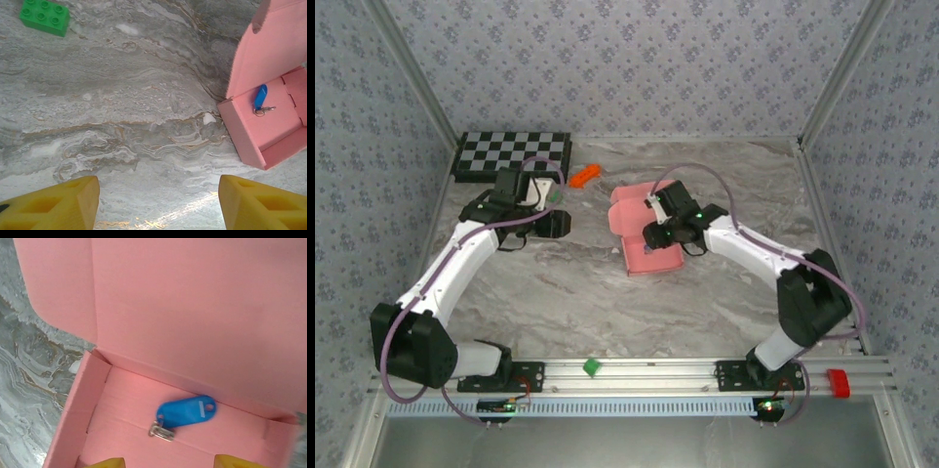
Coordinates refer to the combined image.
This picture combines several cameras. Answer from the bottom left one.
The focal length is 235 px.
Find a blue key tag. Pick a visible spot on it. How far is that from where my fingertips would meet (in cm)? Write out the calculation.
Where the fingertips would meet: pixel (170, 467), depth ≈ 9.3 cm
Blue key tag: pixel (184, 411), depth ≈ 18.6 cm
Forward = object depth − fingertip depth = 18.6 − 9.3 = 9.3 cm
Right of the fingertips ≈ 1.3 cm
Down from the fingertips ≈ -0.9 cm
Total distance = √(forward² + right² + down²) = √(9.3² + 1.3² + (-0.9)²) = 9.4 cm
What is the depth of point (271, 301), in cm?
11.0
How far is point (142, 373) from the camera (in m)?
0.193
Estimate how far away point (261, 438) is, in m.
0.186
